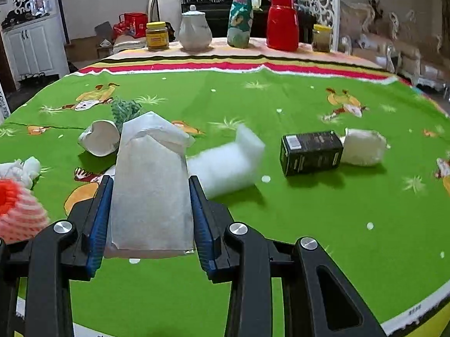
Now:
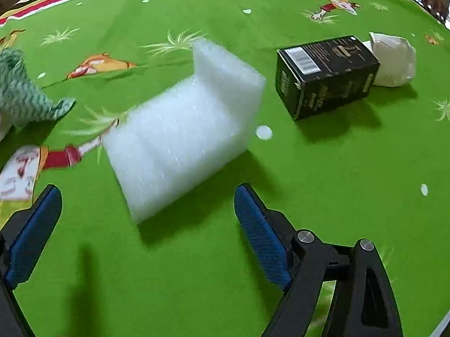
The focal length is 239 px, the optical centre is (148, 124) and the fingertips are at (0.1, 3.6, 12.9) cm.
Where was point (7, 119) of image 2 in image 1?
[122, 140]
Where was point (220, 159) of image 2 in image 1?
[236, 185]
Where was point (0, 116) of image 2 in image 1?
[119, 138]
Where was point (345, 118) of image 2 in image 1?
[316, 178]
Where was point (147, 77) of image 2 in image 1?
[207, 140]
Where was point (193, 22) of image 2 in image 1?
[242, 113]
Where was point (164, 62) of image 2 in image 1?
[219, 134]
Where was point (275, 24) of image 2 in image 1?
[295, 121]
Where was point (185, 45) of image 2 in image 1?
[233, 127]
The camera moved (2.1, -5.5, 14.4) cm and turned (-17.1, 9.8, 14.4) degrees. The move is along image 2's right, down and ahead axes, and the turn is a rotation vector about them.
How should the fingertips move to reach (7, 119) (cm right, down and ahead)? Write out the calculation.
In image 1: (122, 140)
Lens distortion: too large to triangulate
Depth by eye ≈ 18.0 cm
Right of the camera ≈ -12.2 cm
Down from the camera ≈ -0.5 cm
Offset = (right, down, depth) − fingertips = (-12.2, -0.5, 18.0) − (0.1, 3.6, 12.9) = (-12.3, -4.1, 5.1) cm
Between the fingers? no
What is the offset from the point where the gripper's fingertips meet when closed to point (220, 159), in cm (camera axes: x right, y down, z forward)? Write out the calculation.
In image 1: (236, 185)
Lens distortion: too large to triangulate
Depth by eye ≈ 12.6 cm
Right of the camera = (x − centre x) × depth ÷ focal length = (220 − 148) × 12.6 ÷ 239 = 3.8 cm
Down from the camera = (y − centre y) × depth ÷ focal length = (159 − 124) × 12.6 ÷ 239 = 1.8 cm
Offset = (right, down, depth) − fingertips = (3.8, 1.8, 12.6) − (0.1, 3.6, 12.9) = (3.7, -1.8, -0.3) cm
Between the fingers? maybe
